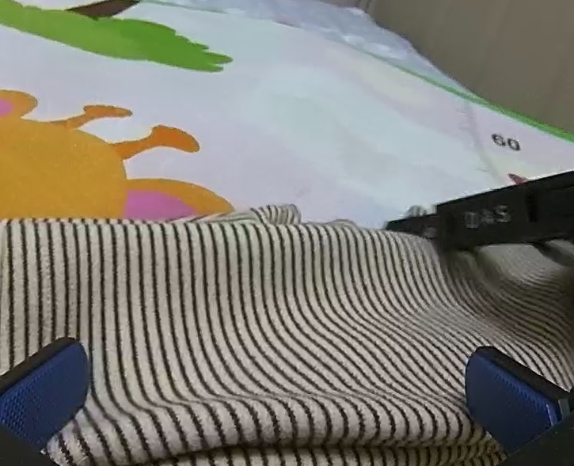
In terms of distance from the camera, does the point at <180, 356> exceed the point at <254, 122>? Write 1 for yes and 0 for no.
0
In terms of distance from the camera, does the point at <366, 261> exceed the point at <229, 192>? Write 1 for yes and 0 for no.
0
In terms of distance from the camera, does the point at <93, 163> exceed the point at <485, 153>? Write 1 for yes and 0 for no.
0
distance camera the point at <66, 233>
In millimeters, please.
159 mm
